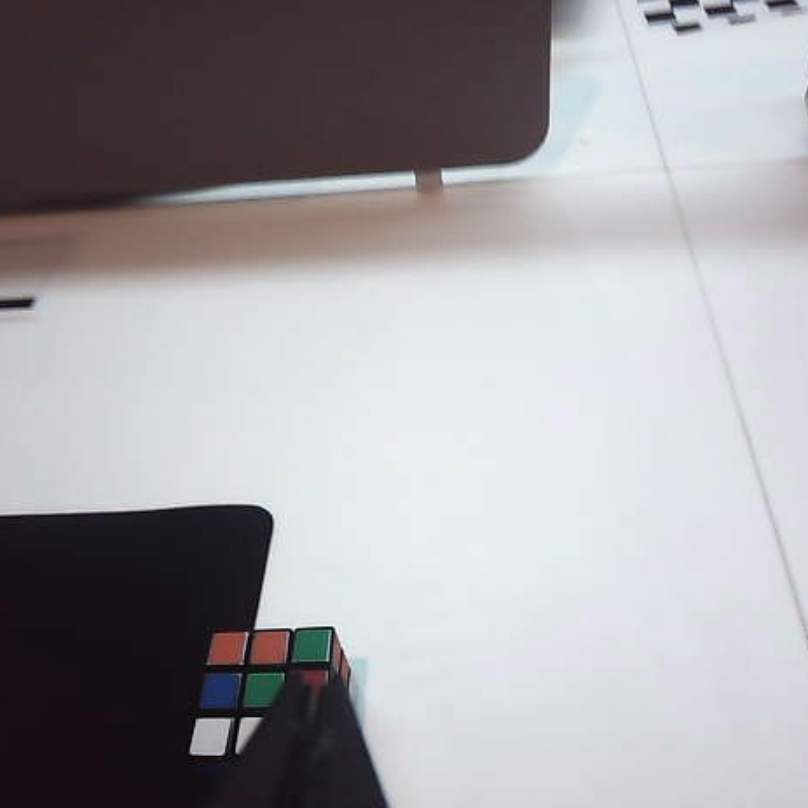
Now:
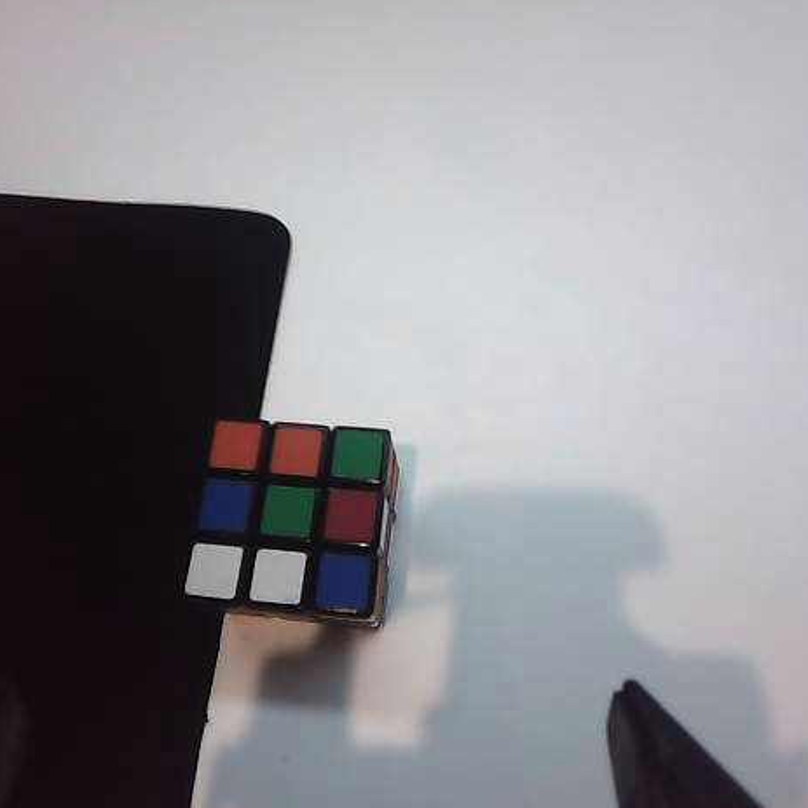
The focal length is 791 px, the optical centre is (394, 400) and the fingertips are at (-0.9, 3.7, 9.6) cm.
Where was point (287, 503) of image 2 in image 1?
[262, 684]
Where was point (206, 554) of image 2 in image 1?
[205, 725]
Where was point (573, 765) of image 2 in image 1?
out of view
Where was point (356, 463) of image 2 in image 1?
[311, 651]
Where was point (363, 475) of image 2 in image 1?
[316, 658]
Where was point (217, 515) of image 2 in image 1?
[213, 698]
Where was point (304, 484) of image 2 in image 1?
[273, 669]
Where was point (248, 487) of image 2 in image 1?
[235, 676]
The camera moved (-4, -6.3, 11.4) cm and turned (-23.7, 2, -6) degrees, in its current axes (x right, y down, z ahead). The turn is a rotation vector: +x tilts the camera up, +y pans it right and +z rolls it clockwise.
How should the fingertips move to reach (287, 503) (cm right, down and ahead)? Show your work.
Match in image 1: (262, 684)
Lens distortion: small
Corrected for the turn = (262, 684) rotated by (23.7, -2, 6) degrees = (230, 331)
Parallax in y = 331 - 503 = -172 px
Pixels from centre = 331 - 400 = -69 px
Depth = (focal length × move down - pixels from centre × move ahead) / parallax = (791 × (-6.3) - (-69) × 11.4) / (-172) = (-4983.3 - (-786.6)) / (-172) = -4196.7 / (-172) = 24.4 cm
Right of the camera = (x - centre x) × depth / focal length = (287 - 394) × 24.4 / 791 = -3.3 cm
Down from the camera = (y - centre y) × depth / focal length = (503 - 400) × 24.4 / 791 = 3.2 cm
From the fingertips = (right, down, depth) - fingertips = (-3.3, 3.2, 24.4) - (-0.9, 3.7, 9.6) = (-2.4, -0.5, 14.8) cm
Between the fingers? no
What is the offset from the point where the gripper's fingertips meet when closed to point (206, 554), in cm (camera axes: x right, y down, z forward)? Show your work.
Match in image 1: (205, 725)
Lens distortion: small
Corrected for the turn = (205, 725) rotated by (23.7, -2, 6) degrees = (175, 362)
Parallax in y = 362 - 554 = -192 px
Pixels from centre = 362 - 400 = -38 px
Depth = (focal length × move down - pixels from centre × move ahead) / parallax = (791 × (-6.3) - (-38) × 11.4) / (-192) = (-4983.3 - (-433.2)) / (-192) = -4550.1 / (-192) = 23.7 cm
Right of the camera = (x - centre x) × depth / focal length = (206 - 394) × 23.7 / 791 = -5.6 cm
Down from the camera = (y - centre y) × depth / focal length = (554 - 400) × 23.7 / 791 = 4.6 cm
From the fingertips = (right, down, depth) - fingertips = (-5.6, 4.6, 23.7) - (-0.9, 3.7, 9.6) = (-4.7, 0.9, 14.1) cm
Between the fingers? no
